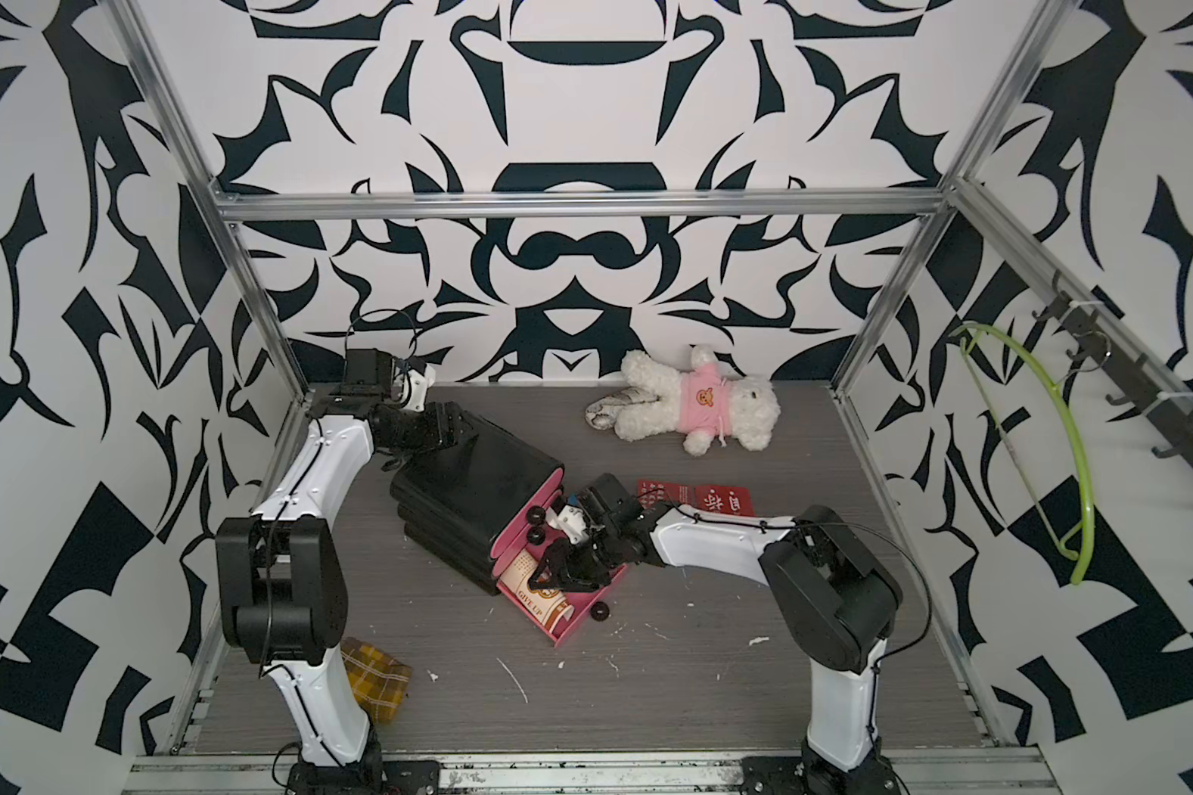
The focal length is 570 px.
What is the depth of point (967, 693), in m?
0.863
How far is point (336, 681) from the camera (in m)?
0.595
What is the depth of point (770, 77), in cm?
81.8
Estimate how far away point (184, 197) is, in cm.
89.6
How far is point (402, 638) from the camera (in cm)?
88.9
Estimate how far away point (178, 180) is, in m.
0.884
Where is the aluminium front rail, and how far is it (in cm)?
(159, 792), 76.7 cm
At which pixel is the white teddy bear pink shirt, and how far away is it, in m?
(709, 402), 1.093 m
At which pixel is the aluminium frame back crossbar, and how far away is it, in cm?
(346, 202), 94.7 cm
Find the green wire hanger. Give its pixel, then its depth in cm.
(1088, 544), 67.1 cm
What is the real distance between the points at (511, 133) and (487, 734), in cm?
88.6
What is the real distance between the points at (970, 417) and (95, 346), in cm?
124.1
